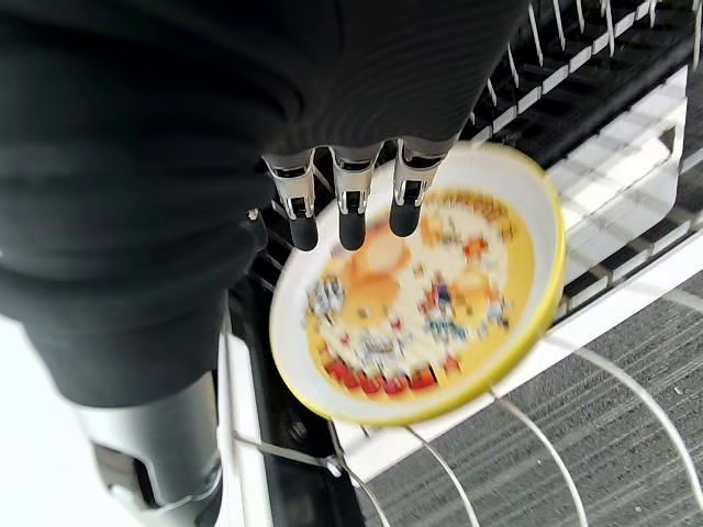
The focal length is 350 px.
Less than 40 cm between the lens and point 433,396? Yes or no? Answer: Yes
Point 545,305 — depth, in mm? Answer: 169 mm
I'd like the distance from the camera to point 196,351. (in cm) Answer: 6.2 cm
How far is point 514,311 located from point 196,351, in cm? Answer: 16.9 cm
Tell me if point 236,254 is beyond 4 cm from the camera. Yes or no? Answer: Yes
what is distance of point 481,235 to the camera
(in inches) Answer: 8.5 in
